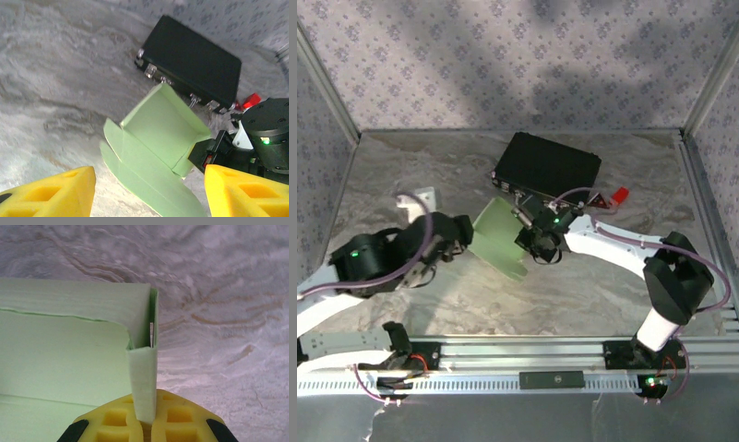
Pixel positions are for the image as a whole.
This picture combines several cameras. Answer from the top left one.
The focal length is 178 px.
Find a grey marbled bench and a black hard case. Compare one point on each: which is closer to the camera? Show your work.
Grey marbled bench: pixel (54, 77), depth ≈ 42.1 cm
Black hard case: pixel (194, 59), depth ≈ 49.9 cm
Comparison: 42.1 < 49.9
Answer: grey marbled bench
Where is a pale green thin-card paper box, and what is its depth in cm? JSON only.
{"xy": [158, 127], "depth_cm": 33.9}
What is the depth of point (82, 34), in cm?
49.6
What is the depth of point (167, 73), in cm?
46.1
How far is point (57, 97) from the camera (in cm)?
40.3
